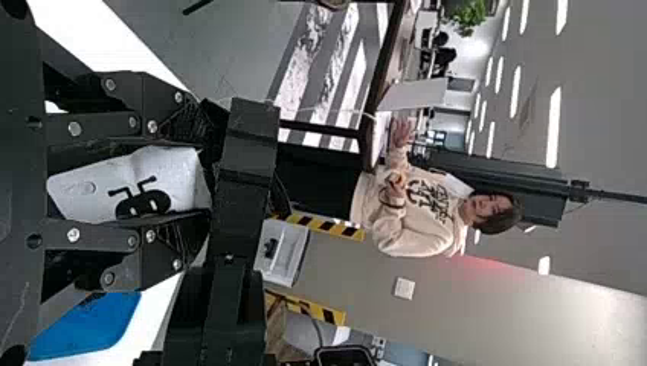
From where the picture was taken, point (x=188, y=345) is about 0.6 feet away.
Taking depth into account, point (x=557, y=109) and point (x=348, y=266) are 13.1 feet apart.
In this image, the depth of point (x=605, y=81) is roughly 11.4 feet.
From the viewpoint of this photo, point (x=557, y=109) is 14.7 feet away.
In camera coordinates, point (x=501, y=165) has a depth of 6.0 feet.
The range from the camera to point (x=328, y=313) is 7.7 feet.
